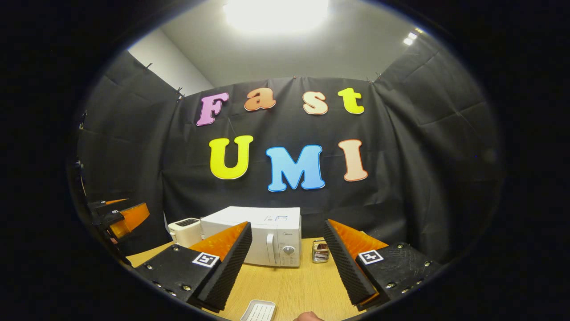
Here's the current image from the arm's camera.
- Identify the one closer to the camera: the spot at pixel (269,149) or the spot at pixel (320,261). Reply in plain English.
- the spot at pixel (320,261)
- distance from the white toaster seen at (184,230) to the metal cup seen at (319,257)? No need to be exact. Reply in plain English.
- I get 0.64m.
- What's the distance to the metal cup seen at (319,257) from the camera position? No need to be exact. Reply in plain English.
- I'd estimate 0.47m.
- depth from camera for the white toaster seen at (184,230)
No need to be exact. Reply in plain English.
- Its depth is about 0.49m.
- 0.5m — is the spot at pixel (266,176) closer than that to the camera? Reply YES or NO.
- NO
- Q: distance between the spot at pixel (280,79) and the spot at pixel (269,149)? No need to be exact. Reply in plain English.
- That's roughly 0.72m.
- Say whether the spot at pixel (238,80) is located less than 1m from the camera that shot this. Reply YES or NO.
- NO
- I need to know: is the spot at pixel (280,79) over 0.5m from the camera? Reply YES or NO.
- YES
